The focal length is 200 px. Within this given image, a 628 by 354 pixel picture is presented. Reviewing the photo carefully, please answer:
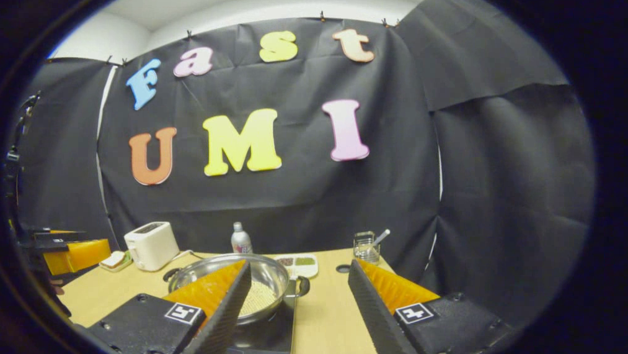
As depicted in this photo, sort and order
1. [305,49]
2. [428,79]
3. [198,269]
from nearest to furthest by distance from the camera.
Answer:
[198,269]
[428,79]
[305,49]

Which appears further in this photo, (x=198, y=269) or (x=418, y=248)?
(x=418, y=248)

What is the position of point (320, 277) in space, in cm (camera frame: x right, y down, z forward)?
(2.5, 33.5, 51.8)

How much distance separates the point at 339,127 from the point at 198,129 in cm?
65.5

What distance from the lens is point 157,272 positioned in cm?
47.1

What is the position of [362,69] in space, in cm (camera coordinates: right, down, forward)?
(25.3, -61.1, 84.8)

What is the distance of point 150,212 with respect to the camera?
0.77 m

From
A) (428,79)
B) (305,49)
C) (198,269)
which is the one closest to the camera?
(198,269)

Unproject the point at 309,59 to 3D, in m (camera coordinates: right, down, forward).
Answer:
(-0.008, -0.697, 0.871)

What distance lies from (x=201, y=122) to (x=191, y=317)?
38.34 inches

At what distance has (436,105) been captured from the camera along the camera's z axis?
74.4 cm

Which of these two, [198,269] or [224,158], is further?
[224,158]

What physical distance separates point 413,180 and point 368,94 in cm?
48.2

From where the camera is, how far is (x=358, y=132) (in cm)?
82.8

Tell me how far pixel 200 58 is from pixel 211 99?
381 millimetres

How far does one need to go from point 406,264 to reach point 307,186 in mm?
678

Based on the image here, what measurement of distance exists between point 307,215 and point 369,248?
343 mm

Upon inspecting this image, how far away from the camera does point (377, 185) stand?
83.5 centimetres

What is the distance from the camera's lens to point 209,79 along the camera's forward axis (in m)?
0.82

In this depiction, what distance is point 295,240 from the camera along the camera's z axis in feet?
2.75

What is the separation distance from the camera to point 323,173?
83.6cm

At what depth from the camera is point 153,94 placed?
0.78m

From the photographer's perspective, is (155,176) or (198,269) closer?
(198,269)
